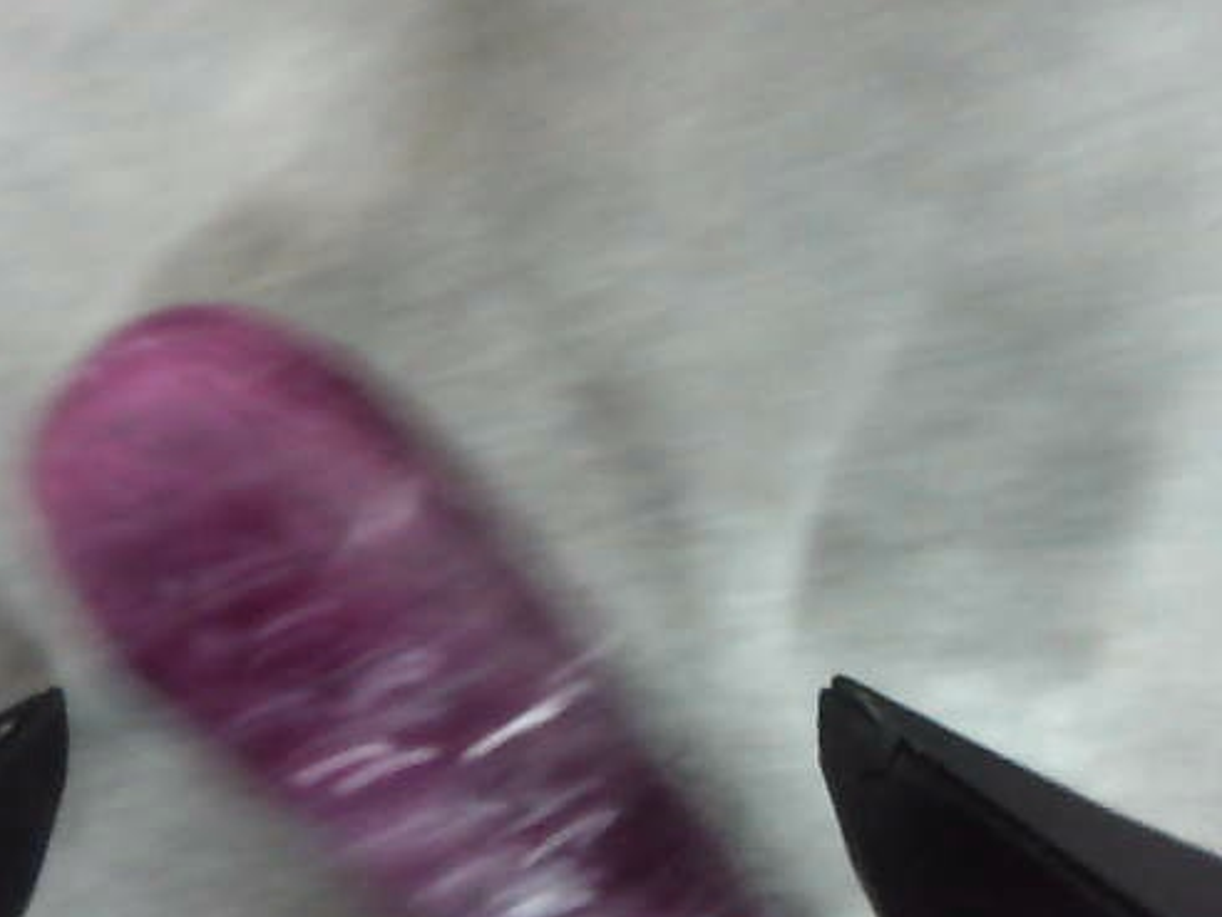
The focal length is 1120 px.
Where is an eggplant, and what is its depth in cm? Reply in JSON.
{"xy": [403, 714], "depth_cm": 10.9}
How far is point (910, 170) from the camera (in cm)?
15.5
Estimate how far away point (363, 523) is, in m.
0.106
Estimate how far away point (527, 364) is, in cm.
14.7
